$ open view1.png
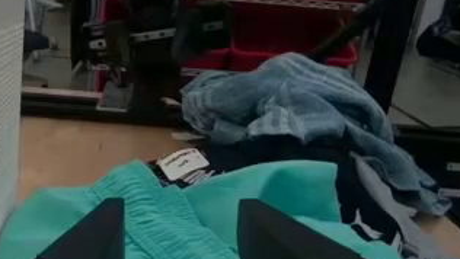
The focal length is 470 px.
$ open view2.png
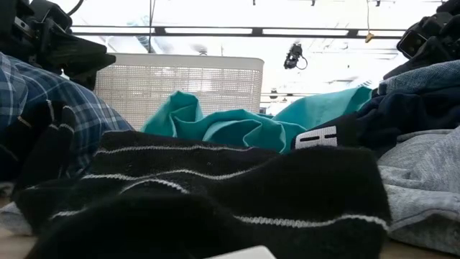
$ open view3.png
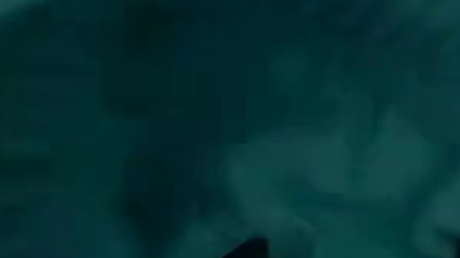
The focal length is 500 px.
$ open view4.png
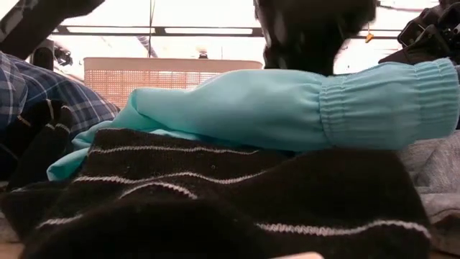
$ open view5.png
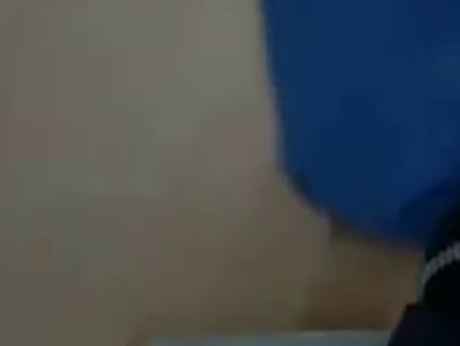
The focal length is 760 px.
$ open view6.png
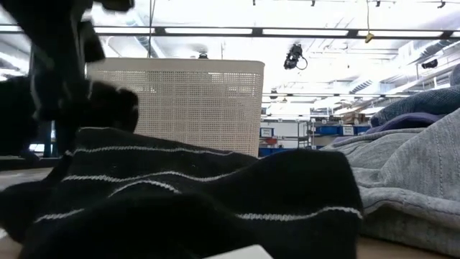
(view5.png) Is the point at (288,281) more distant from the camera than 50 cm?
no
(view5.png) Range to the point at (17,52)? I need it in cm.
20.2 cm
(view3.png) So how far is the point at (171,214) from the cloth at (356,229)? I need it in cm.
5.4 cm
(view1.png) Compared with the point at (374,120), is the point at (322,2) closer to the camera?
no
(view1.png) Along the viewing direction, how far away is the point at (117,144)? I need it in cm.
65.6 cm
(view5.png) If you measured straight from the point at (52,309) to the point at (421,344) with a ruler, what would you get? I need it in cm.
12.7 cm
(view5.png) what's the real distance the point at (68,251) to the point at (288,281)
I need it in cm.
5.4 cm
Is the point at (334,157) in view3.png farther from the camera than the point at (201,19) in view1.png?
no
